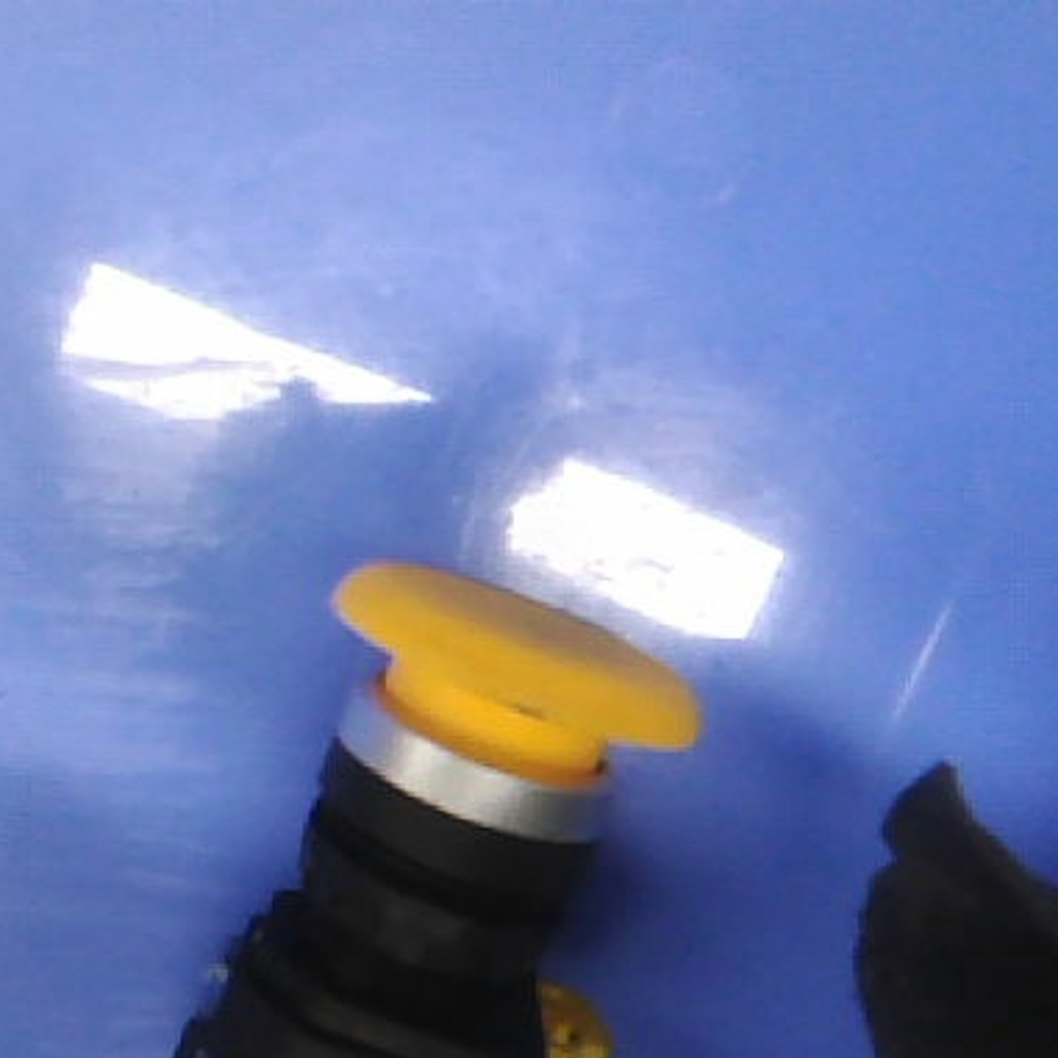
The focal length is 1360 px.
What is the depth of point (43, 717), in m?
0.157
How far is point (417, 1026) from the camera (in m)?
0.131
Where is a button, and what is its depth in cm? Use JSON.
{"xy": [429, 917], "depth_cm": 12.8}
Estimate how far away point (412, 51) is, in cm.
14.8
